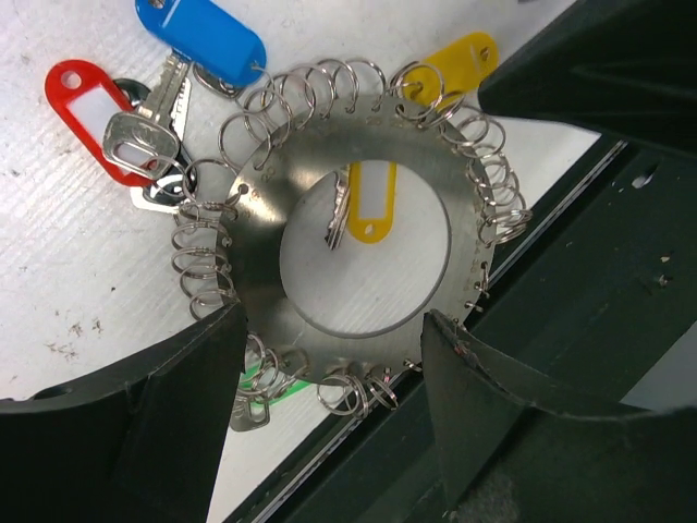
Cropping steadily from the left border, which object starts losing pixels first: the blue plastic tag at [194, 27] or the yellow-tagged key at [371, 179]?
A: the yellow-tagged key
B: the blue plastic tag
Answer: B
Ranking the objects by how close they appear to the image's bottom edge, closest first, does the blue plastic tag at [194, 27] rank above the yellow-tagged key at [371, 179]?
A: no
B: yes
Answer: A
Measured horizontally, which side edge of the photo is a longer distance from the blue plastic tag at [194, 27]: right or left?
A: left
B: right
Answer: B
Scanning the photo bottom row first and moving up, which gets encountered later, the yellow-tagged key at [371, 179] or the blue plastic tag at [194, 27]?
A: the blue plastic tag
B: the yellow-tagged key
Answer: A
